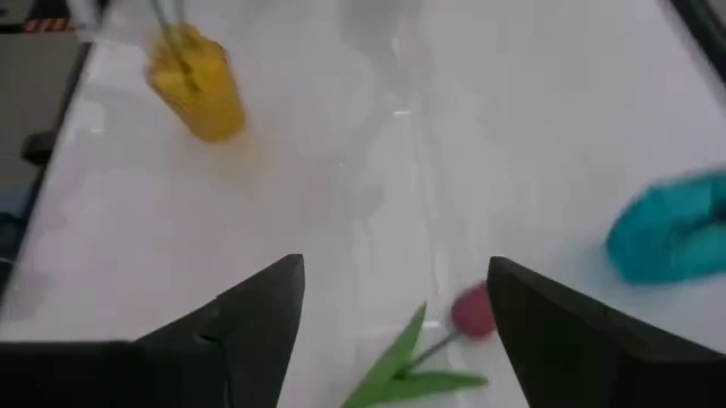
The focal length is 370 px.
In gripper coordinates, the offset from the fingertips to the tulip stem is 5.9 centimetres to the right, 14.5 centimetres down and 14.1 centimetres forward.
